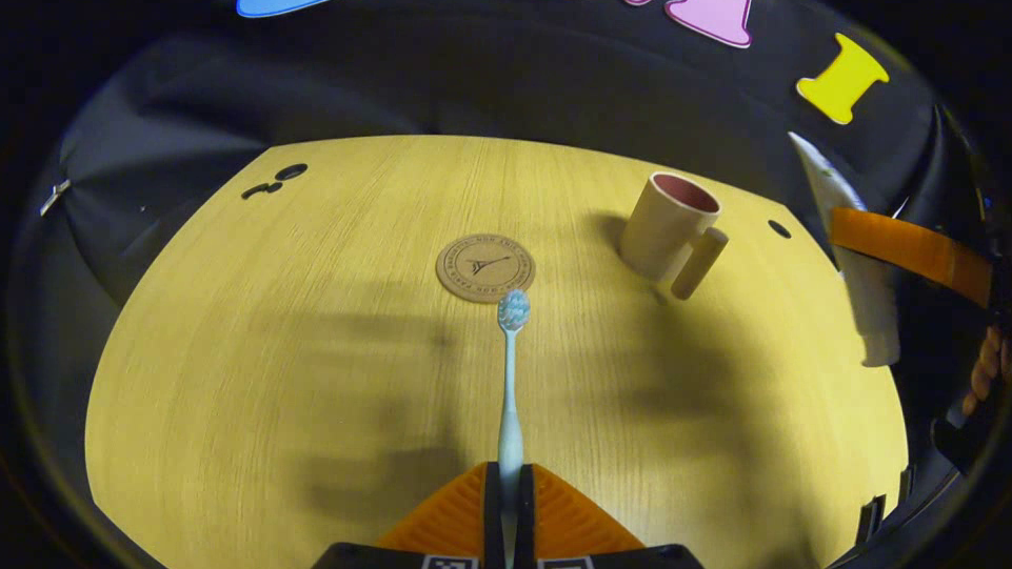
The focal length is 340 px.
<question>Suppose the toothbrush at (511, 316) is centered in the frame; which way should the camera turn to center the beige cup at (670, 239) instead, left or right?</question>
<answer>Right.</answer>
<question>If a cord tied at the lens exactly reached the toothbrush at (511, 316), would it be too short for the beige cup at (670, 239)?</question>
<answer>Yes.</answer>
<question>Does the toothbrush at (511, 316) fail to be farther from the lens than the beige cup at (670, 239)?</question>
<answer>Yes.</answer>
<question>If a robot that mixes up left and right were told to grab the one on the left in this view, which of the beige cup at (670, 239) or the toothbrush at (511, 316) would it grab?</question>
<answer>The beige cup.</answer>
